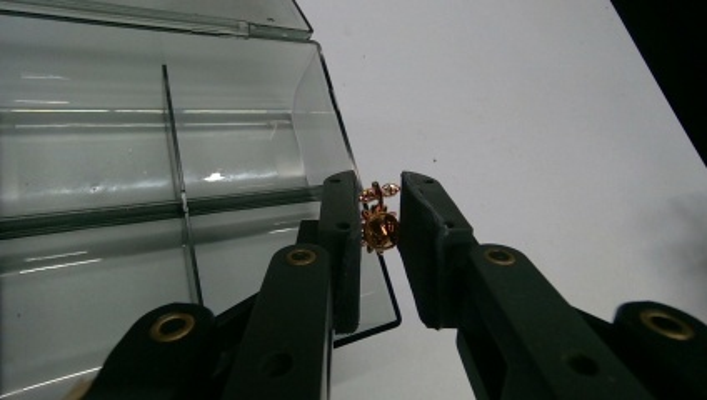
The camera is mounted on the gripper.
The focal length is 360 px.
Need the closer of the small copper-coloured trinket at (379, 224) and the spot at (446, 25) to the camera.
That's the small copper-coloured trinket at (379, 224).
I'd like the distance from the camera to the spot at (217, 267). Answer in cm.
It's 14.9 cm away.
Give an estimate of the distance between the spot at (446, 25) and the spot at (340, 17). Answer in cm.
About 9.3 cm.
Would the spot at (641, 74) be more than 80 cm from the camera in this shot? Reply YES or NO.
NO
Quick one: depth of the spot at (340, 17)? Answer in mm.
229 mm or so.
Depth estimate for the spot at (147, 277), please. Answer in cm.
Roughly 13.7 cm from the viewpoint.
